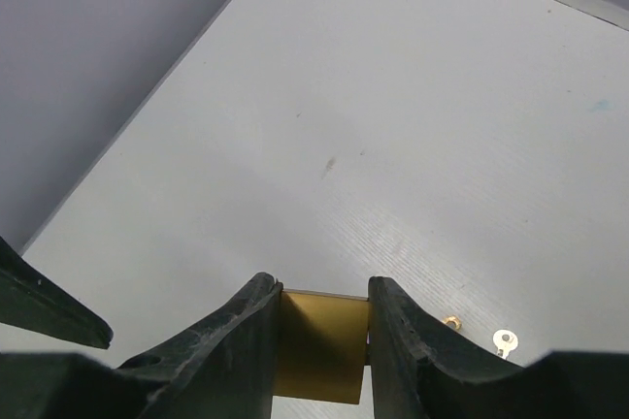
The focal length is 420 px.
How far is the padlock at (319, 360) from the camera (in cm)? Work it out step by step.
Actual size ≈ 3.7 cm
Opposite edges: (316, 399), (327, 294)
Size in the image = √((327 − 316)² + (399 − 294)²) = 106 px
Distance = focal length × actual size ÷ size in the image = 420 × 3.7 ÷ 106 = 14.7 cm
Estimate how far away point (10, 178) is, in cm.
51.8
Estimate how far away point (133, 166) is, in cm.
52.3
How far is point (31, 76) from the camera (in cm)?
46.7
